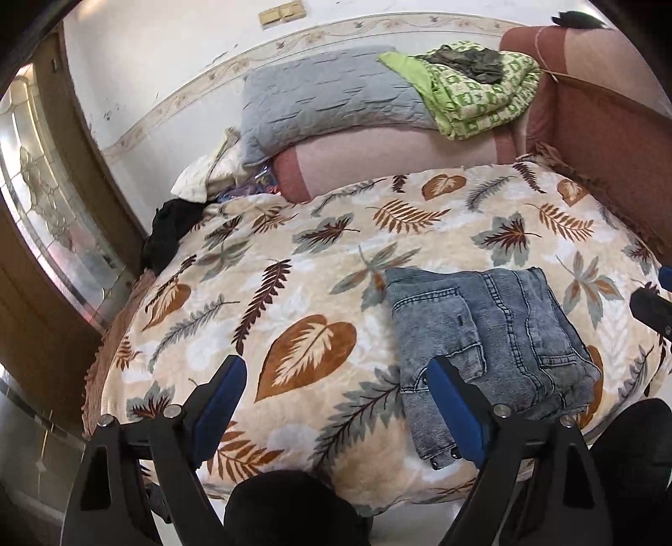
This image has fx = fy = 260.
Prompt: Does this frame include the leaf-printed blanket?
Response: Yes

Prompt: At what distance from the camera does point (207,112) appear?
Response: Approximately 79.2 cm

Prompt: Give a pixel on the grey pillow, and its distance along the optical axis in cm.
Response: (324,97), 59.3 cm

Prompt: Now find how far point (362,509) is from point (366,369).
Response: Approximately 18.0 cm

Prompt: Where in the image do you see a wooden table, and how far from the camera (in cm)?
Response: This photo doesn't show any wooden table.

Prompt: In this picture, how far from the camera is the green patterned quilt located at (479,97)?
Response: Approximately 45.5 cm

